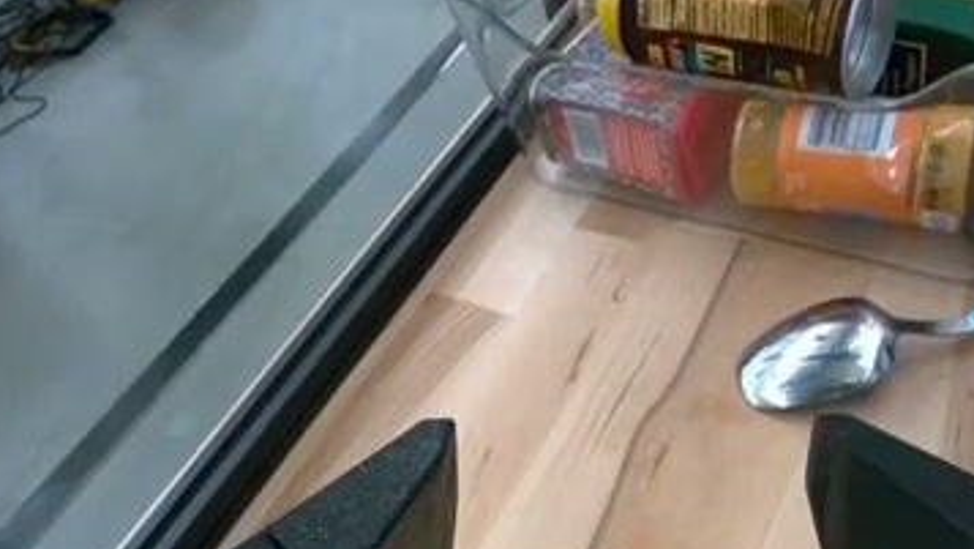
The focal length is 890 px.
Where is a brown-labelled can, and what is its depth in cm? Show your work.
Position in the image: (768, 25)
Endpoints: (578, 0), (893, 32)
Span in pixels = sqrt((893 - 578)**2 + (32 - 0)**2) = 317 px
Actual span ~ 12.4 cm
Distance = focal length * actual span / span in pixels = 890 * 12.4 / 317 = 34.8 cm
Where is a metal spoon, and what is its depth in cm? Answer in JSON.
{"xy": [822, 356], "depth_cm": 31.8}
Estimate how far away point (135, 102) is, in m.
2.412
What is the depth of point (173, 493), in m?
0.331
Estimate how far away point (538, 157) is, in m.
0.417
